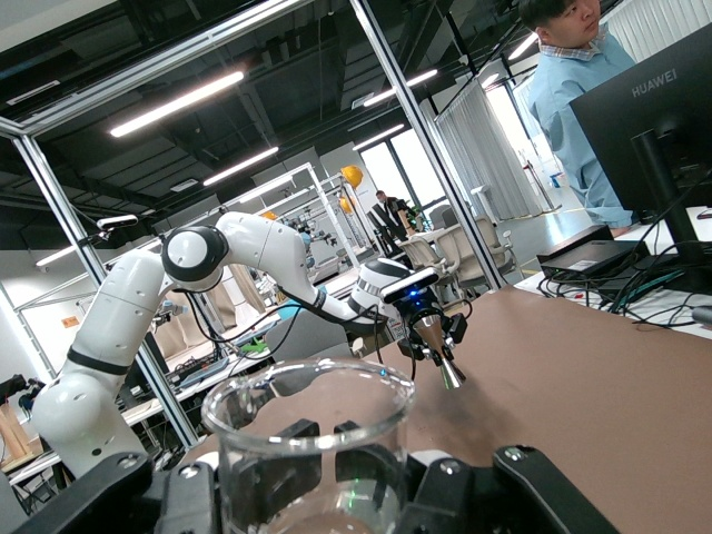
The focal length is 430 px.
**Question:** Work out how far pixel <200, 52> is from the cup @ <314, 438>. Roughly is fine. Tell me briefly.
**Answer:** About 153 centimeters apart.

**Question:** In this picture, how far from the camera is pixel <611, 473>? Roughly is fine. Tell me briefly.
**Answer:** About 52 centimeters.

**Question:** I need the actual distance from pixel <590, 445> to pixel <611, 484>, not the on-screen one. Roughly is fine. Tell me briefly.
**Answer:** About 8 centimeters.

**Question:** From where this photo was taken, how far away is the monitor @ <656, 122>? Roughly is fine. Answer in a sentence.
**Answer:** Its depth is about 85 centimeters.

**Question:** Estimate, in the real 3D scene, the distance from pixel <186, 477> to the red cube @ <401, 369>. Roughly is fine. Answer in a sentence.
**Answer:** I can't see the red cube here.

